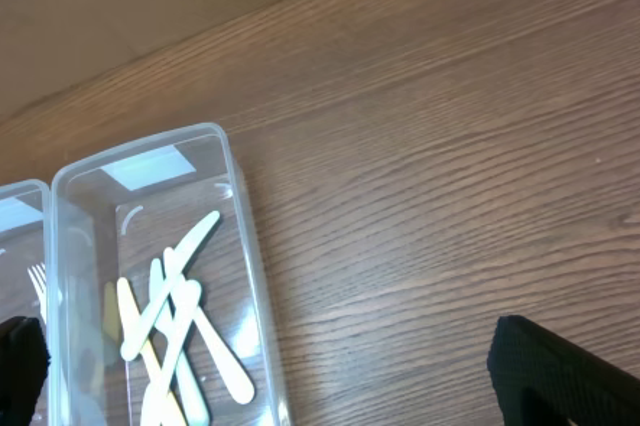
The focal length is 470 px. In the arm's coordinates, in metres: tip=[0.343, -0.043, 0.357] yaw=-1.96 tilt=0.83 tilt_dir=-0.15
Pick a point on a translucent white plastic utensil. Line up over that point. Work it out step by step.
Translucent white plastic utensil: at (194, 402)
Where the gripper would land: (363, 343)
Offset right in the picture ≈ -0.158 m
Offset up in the picture ≈ -0.054 m
Picture right, in the arm's axes = (cos(yaw), sin(yaw)) = (cos(-1.96), sin(-1.96)) = (-0.379, -0.925)
Picture up, in the arm's axes = (-sin(yaw), cos(yaw)) = (0.925, -0.379)
Move = offset right × picture right + offset up × picture up = -0.158 × (-0.379, -0.925) + (-0.054) × (0.925, -0.379) = (0.010, 0.167) m
Goal = tip + move = (0.343, -0.043) + (0.010, 0.167) = (0.353, 0.124) m
Distance to move = √(0.010² + 0.167²) = 0.167 m
Lined up to begin with (within 0.02 m)? 0.167 ≥ 0.02, so no
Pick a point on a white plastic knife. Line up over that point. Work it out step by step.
White plastic knife: at (200, 231)
Where the gripper would land: (363, 343)
Offset right in the picture ≈ -0.162 m
Offset up in the picture ≈ 0.110 m
Picture right, in the arm's axes = (cos(yaw), sin(yaw)) = (cos(-1.96), sin(-1.96)) = (-0.379, -0.925)
Picture up, in the arm's axes = (-sin(yaw), cos(yaw)) = (0.925, -0.379)
Move = offset right × picture right + offset up × picture up = -0.162 × (-0.379, -0.925) + 0.110 × (0.925, -0.379) = (0.163, 0.108) m
Goal = tip + move = (0.343, -0.043) + (0.163, 0.108) = (0.506, 0.065) m
Distance to move = √(0.163² + 0.108²) = 0.196 m
Lined up to begin with (within 0.02 m)? 0.196 ≥ 0.02, so no
